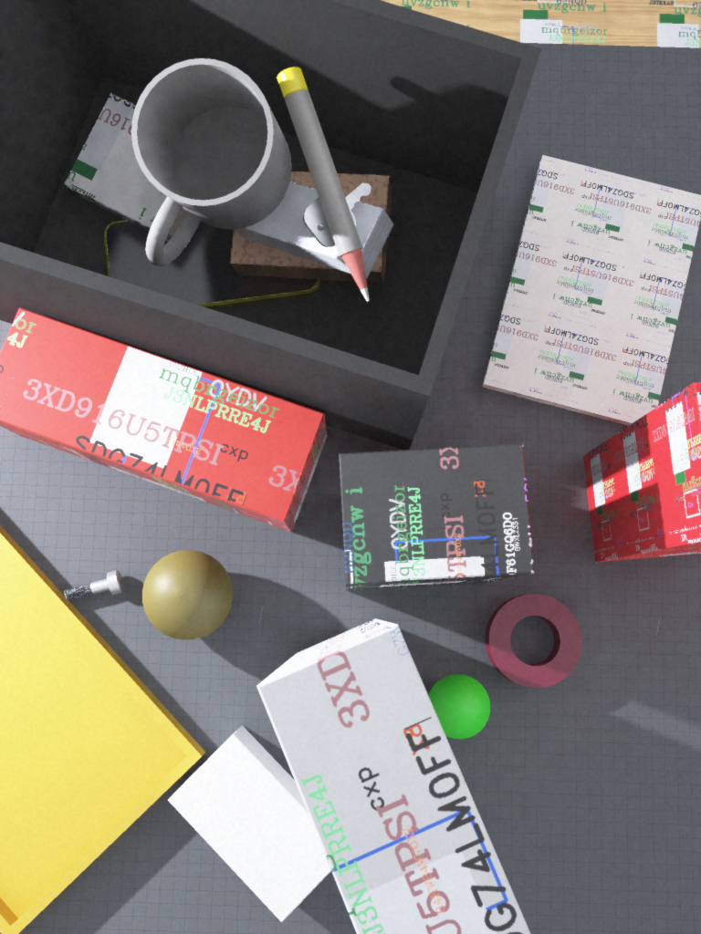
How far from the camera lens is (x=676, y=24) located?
1509 millimetres

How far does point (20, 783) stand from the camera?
617mm

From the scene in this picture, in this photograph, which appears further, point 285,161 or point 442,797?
point 285,161

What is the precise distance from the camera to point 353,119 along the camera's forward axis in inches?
24.91

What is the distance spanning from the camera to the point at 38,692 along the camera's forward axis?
2.051 ft

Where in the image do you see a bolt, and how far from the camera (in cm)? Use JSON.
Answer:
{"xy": [98, 586], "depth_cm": 62.7}

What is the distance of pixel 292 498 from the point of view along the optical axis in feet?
1.878

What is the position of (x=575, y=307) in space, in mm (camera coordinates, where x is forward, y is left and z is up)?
(658, -154, 109)

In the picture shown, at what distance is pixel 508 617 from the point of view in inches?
24.31

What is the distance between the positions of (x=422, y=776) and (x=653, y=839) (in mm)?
344

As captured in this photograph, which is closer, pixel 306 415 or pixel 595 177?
pixel 306 415

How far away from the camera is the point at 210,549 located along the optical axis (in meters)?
0.642

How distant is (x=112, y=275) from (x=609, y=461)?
1.160 feet

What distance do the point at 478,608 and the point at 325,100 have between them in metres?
0.347

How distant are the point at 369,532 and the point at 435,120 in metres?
0.281

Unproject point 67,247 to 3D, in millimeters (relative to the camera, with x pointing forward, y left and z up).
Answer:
(670, 198, 153)

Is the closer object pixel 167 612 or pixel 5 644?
pixel 167 612

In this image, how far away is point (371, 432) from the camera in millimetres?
630
